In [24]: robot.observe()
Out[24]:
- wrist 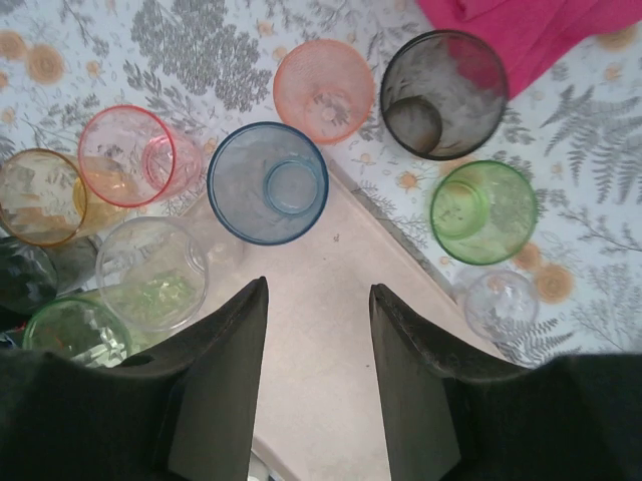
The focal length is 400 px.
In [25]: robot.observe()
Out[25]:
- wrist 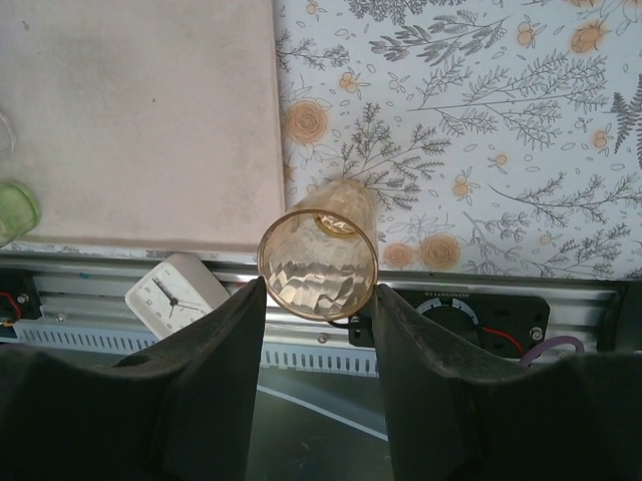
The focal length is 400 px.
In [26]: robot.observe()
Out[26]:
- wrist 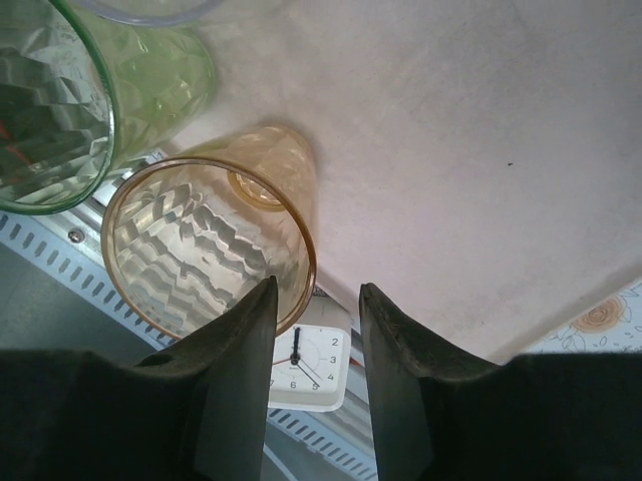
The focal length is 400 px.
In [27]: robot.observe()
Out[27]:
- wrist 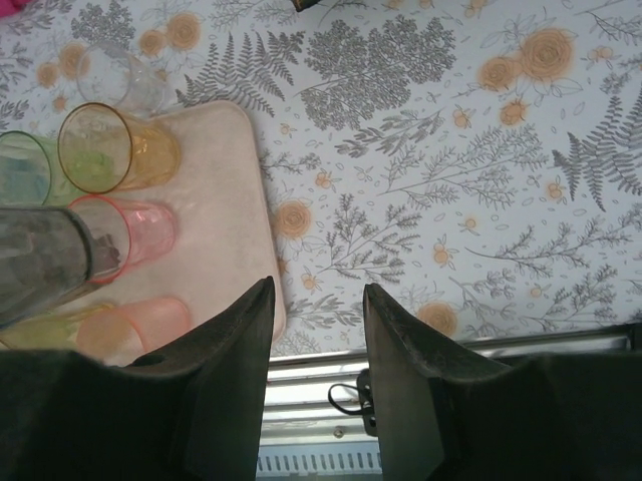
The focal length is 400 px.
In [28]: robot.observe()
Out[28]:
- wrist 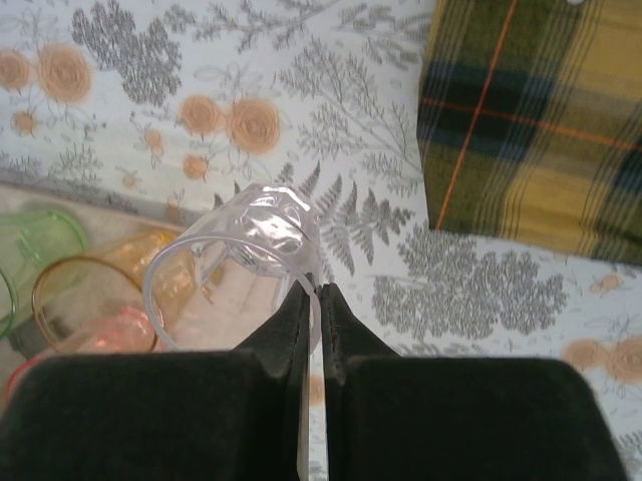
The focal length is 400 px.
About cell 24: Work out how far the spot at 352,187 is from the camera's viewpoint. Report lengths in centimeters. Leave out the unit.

40.3

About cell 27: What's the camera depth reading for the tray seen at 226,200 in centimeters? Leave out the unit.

43.2

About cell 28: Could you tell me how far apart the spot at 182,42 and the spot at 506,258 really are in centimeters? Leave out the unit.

29.1

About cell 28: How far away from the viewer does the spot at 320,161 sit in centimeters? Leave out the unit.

29.7

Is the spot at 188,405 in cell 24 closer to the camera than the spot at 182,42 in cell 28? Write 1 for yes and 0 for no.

1

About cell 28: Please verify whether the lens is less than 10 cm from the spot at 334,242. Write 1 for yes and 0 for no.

0

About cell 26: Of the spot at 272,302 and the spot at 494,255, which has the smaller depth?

spot at 272,302

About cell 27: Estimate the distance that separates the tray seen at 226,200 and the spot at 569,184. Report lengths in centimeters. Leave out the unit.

33.9

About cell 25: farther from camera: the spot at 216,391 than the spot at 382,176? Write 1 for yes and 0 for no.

0

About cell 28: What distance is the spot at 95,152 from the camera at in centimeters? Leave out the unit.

30.9

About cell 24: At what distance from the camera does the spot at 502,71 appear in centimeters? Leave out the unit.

25.2

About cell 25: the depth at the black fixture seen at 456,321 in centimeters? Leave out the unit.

37.1

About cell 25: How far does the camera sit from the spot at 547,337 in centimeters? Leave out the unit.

40.5

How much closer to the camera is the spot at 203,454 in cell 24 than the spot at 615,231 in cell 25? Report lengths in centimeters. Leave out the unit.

28.2

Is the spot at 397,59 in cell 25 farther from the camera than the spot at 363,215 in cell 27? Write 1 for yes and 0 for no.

0

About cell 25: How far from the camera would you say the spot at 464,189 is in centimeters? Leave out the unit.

36.5

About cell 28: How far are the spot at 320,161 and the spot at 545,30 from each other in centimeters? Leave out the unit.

16.0

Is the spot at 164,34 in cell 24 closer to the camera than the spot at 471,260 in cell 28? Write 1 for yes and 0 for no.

0

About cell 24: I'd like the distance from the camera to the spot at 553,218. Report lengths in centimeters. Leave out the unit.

39.5

